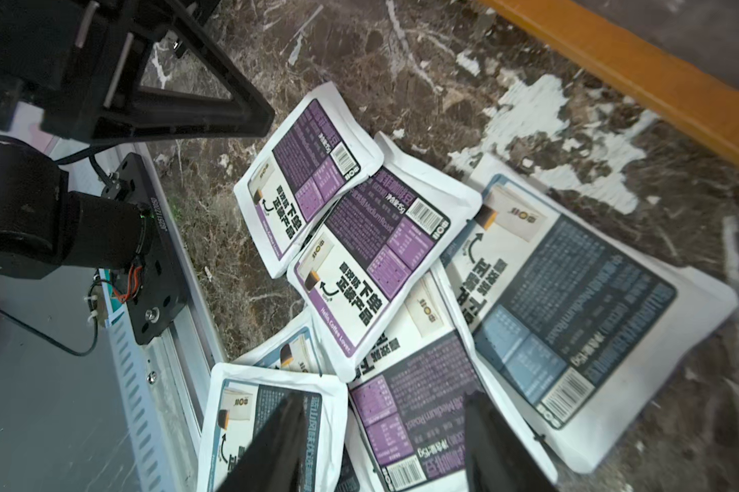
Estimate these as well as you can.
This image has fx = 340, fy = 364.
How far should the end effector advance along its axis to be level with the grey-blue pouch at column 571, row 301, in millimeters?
66 millimeters
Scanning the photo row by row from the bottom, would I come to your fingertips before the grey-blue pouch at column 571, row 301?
yes
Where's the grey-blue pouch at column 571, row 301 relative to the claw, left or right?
right
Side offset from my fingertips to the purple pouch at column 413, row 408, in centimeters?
1.6 centimeters right
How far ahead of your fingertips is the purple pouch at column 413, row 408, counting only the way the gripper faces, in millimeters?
59 millimeters
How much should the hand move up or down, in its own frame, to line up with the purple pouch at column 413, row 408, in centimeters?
8.0 centimeters down
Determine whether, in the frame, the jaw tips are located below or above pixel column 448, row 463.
above
